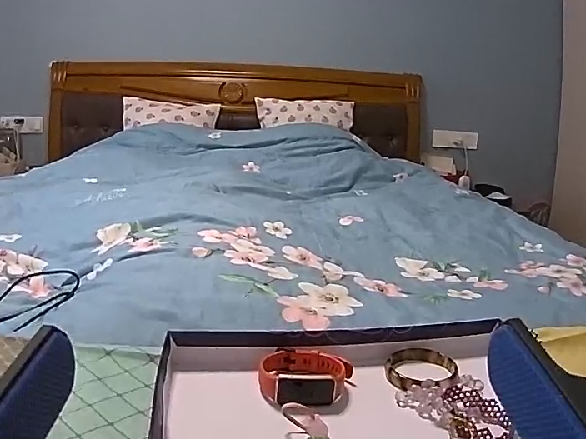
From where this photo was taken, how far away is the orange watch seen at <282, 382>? 33.8 centimeters.
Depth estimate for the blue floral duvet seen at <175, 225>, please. 94.2 centimeters.
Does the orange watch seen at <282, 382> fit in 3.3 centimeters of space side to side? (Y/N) N.
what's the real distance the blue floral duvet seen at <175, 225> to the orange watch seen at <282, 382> 63.8 centimeters.
